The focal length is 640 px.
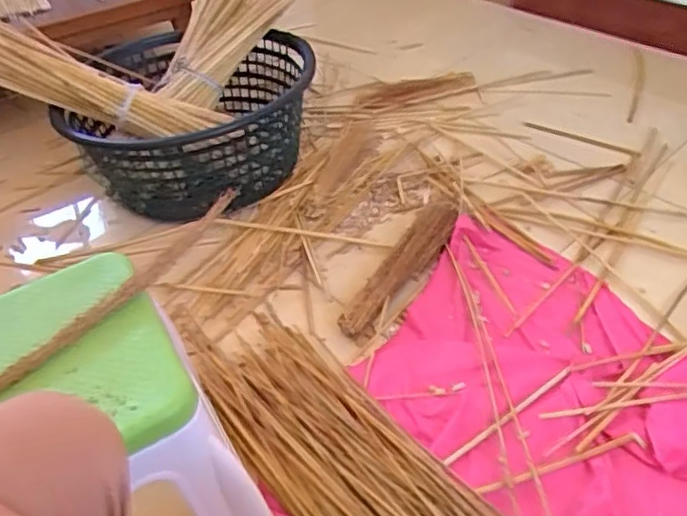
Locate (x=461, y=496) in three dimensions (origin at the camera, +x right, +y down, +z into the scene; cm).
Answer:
(13.7, 27.6, 77.3)

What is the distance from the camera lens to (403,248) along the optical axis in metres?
1.047

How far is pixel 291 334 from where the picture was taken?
98.7cm

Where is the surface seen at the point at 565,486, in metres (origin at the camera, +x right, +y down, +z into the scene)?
(0.265, 0.272, 0.795)

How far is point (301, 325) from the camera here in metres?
1.008

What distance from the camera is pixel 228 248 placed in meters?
1.155

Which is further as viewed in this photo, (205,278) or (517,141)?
(517,141)

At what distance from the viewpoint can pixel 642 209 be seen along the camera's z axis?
3.823 feet

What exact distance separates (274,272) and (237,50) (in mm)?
485

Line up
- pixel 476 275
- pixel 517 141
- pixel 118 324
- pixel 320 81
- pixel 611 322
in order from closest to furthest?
pixel 118 324 < pixel 611 322 < pixel 476 275 < pixel 517 141 < pixel 320 81

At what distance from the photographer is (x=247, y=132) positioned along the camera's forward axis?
3.576 ft

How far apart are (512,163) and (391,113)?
31.5cm

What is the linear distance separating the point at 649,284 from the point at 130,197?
2.948ft

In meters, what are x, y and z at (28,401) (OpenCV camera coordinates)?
(-0.193, 0.087, 0.400)

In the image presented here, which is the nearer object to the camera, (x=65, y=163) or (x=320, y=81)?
(x=65, y=163)

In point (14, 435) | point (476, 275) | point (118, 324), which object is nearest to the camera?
point (14, 435)

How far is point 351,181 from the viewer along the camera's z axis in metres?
1.256

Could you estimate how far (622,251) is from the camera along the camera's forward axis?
3.546ft

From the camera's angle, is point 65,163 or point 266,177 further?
point 65,163

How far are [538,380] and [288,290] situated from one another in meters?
0.419

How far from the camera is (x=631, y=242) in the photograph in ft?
3.602

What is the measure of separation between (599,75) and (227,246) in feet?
3.400

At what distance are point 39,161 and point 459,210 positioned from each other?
92.3 centimetres
